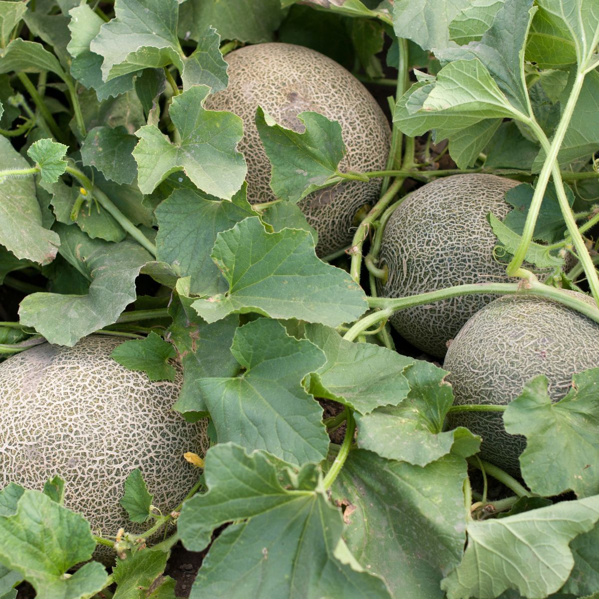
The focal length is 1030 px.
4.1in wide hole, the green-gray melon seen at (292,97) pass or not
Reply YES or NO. NO
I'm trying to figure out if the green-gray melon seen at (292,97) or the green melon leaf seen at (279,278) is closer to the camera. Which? The green melon leaf
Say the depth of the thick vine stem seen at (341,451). 27.4in
